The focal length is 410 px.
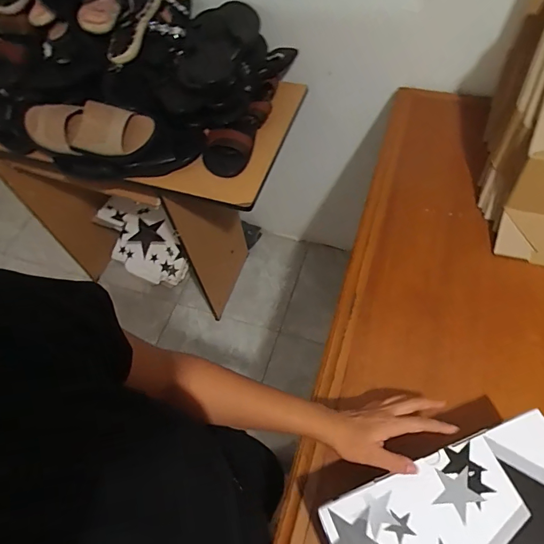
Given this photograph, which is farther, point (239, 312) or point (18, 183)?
point (239, 312)

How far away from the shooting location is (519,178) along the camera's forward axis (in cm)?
65.1

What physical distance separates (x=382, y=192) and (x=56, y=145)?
2.219ft

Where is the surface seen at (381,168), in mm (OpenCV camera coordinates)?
(215, -203, 811)

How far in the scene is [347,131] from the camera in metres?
1.89

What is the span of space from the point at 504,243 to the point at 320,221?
35.87 inches

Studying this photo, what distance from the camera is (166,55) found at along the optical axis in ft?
2.91

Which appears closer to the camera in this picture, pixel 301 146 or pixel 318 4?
pixel 318 4

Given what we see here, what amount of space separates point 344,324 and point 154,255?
35.35 inches

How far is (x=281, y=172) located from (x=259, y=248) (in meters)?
0.42

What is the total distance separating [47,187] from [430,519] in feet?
4.50

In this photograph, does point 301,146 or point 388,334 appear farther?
point 301,146

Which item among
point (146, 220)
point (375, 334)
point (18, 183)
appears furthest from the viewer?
point (146, 220)

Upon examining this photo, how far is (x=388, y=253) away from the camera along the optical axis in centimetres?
73.0

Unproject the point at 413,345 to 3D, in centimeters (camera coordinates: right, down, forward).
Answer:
(21.9, 11.3, 63.9)

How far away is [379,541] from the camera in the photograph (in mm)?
430

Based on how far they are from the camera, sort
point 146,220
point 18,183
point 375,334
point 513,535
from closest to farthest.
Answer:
point 513,535, point 375,334, point 18,183, point 146,220

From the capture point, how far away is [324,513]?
0.44 meters

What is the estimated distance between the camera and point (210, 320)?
1.53m

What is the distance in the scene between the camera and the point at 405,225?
0.75 meters

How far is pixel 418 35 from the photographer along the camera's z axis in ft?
4.84

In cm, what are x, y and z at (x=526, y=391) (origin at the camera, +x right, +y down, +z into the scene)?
(37.0, 17.3, 60.1)

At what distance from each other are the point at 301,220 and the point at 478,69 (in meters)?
0.92
